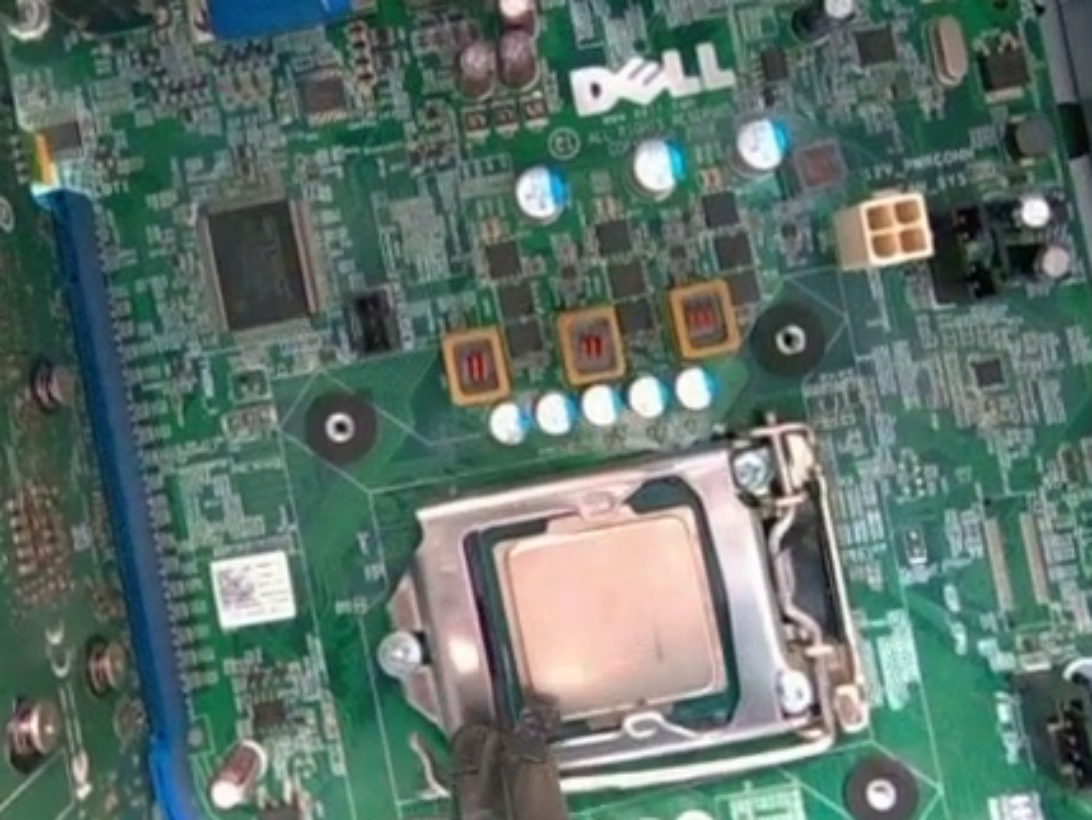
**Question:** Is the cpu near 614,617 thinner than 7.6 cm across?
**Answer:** Yep.

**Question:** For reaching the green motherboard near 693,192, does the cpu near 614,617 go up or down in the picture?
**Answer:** Up.

